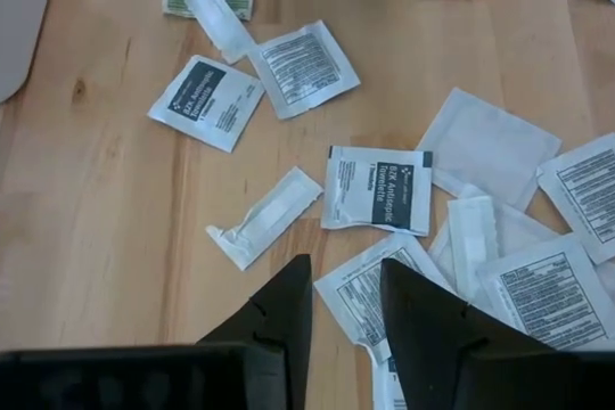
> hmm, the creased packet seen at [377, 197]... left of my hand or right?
right
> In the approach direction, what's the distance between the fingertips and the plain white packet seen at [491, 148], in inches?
about 4.1 inches
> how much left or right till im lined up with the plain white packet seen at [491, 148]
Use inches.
right 3.4 inches
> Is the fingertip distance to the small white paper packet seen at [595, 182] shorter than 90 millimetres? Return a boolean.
false
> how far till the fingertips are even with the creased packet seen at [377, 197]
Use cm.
about 8.9 centimetres
